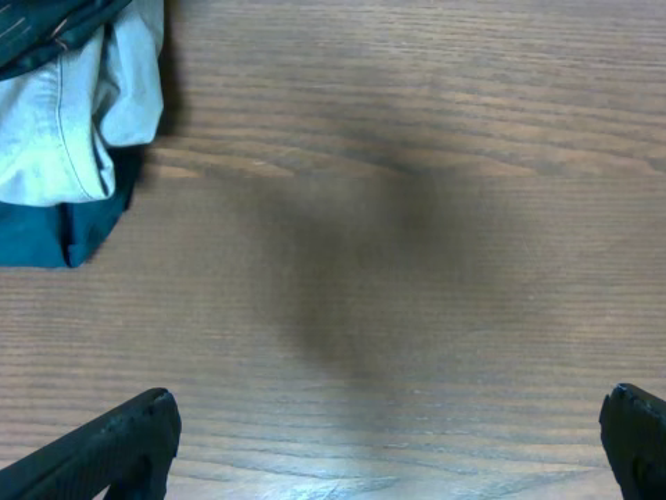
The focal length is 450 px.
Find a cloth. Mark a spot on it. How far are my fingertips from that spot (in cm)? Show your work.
Where the fingertips would meet: at (387, 410), depth ≈ 9.5 cm
Cloth: at (32, 132), depth ≈ 22.5 cm
Forward = object depth - fingertip depth = 22.5 - 9.5 = 13.0 cm
Right of the fingertips ≈ -18.1 cm
Down from the fingertips ≈ -9.3 cm
Straight-line distance = √(forward² + right² + down²) = √(13.0² + (-18.1)² + (-9.3)²) = 24.1 cm
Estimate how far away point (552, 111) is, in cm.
31.4
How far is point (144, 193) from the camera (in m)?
0.29
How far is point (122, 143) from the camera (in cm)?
25.0
